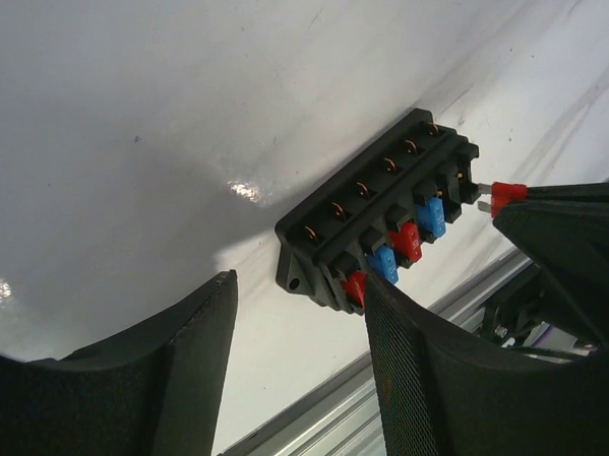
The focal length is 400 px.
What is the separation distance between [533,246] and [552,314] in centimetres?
29.4

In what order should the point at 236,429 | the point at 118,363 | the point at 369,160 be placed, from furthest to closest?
the point at 236,429 → the point at 369,160 → the point at 118,363

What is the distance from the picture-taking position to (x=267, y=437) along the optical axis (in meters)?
0.221

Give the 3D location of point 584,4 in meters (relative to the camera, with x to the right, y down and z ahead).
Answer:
(0.184, -0.147, 0.262)

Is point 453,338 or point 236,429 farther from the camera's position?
point 236,429

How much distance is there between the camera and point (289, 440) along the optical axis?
231 millimetres

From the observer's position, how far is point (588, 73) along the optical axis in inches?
12.09

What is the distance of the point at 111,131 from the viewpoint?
11.2 cm

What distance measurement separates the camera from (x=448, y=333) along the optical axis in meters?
0.087

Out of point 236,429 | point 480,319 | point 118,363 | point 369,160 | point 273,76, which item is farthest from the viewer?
point 480,319

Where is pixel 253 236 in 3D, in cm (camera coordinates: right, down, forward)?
(-2.0, 0.3, 15.8)

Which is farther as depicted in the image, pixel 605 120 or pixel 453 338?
pixel 605 120

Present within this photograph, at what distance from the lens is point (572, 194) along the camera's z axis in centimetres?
14.5

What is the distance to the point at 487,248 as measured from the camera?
0.310 m

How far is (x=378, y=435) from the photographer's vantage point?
305mm

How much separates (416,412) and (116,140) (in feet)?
0.344

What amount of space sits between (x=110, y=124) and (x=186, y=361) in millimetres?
69

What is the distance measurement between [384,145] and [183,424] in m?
0.136

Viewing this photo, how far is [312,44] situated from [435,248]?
160 millimetres

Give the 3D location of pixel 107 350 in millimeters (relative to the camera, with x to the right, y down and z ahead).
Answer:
(-37, 23, 74)

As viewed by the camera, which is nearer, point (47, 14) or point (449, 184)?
point (47, 14)

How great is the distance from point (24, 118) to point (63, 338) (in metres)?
0.068

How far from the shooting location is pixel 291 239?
0.527 ft
